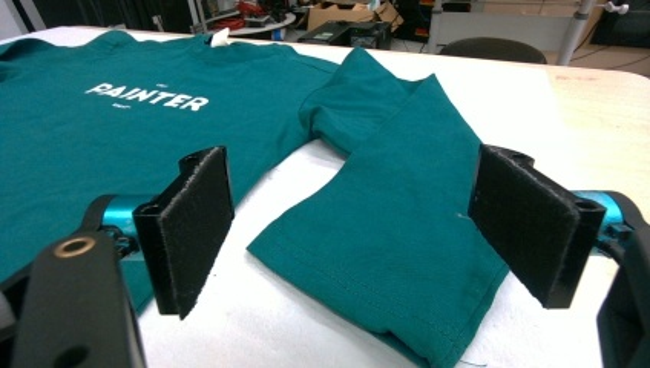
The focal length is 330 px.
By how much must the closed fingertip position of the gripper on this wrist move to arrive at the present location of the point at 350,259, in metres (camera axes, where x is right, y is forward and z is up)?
(0.003, 0.045, -0.029)

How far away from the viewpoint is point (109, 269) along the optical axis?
5.7 centimetres

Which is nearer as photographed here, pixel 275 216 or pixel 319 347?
pixel 319 347

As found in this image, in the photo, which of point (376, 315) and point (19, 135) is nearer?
point (376, 315)

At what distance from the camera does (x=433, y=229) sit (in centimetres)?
16.8

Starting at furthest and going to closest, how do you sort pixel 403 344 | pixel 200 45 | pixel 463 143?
pixel 200 45
pixel 463 143
pixel 403 344

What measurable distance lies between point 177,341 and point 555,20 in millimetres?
1755

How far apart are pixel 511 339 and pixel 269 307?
97mm

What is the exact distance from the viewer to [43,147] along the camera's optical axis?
24.6cm

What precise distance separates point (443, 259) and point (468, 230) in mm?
23

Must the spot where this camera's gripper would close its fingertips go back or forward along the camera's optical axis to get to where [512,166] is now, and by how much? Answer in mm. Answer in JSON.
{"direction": "back", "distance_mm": 21}

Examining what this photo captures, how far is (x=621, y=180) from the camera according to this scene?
0.721ft

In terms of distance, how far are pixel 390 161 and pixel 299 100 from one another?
12.5 cm

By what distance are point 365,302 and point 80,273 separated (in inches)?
4.22

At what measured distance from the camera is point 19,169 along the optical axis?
0.225 metres

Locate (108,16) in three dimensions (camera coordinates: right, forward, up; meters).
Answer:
(-1.007, 1.537, 0.779)

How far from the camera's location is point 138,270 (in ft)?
0.506

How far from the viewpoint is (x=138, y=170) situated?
0.219 m

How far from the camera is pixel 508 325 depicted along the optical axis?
0.132 m

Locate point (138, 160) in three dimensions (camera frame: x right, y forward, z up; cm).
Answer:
(-12.9, 23.0, 1.6)

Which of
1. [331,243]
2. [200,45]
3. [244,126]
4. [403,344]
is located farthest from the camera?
[200,45]

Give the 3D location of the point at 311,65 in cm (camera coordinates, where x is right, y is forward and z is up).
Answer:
(-1.4, 37.2, 13.2)

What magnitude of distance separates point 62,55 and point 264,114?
1.053 ft

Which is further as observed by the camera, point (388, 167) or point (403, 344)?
point (388, 167)

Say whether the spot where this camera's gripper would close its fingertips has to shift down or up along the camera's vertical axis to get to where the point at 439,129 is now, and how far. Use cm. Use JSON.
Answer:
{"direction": "up", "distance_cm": 4.4}

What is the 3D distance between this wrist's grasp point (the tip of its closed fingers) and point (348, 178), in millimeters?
91

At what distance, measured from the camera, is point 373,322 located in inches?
5.16
